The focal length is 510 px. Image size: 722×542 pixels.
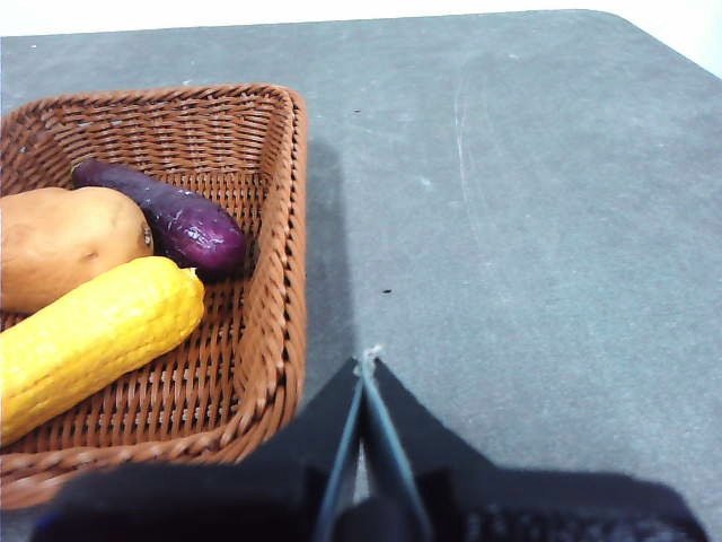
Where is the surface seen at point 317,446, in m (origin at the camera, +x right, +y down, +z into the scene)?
(-0.009, 0.029, 0.083)

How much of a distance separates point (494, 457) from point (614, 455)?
0.05 meters

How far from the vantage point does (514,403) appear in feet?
0.78

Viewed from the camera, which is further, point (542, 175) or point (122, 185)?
point (542, 175)

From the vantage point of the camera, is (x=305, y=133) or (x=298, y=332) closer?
(x=298, y=332)

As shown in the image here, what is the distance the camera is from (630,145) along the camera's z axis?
0.42 metres

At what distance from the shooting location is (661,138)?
0.42 m

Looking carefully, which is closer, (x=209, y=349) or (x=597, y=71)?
(x=209, y=349)

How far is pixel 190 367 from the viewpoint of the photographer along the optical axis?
9.56 inches

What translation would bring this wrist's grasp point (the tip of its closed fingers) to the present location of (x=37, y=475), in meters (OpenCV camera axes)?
(-0.095, 0.034, 0.013)

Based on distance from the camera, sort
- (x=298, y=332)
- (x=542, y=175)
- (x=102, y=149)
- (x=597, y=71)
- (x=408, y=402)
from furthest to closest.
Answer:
(x=597, y=71), (x=542, y=175), (x=102, y=149), (x=298, y=332), (x=408, y=402)

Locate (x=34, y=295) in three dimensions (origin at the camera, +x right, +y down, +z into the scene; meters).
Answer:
(-0.150, 0.012, 0.229)

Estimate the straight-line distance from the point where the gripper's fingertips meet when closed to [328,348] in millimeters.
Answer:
133

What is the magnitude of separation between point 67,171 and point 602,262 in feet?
1.16

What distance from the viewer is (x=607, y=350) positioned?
0.857 feet

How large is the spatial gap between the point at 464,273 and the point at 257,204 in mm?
145

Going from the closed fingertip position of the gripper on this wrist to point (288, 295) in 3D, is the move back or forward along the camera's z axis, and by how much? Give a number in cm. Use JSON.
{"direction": "forward", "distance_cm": 6.8}

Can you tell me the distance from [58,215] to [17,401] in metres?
0.09

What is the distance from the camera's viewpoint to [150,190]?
0.28 meters

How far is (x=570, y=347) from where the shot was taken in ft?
0.86

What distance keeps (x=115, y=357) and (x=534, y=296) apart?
0.21 m

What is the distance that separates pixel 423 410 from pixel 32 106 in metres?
0.35

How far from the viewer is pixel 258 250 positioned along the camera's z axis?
0.30m

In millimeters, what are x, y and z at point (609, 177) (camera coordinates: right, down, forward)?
(178, -68, 380)

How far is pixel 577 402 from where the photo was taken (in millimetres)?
239

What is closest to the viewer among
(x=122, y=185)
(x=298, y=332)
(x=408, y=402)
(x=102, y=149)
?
(x=408, y=402)

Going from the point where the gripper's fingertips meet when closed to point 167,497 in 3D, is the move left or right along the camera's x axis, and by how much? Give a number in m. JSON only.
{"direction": "left", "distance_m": 0.021}
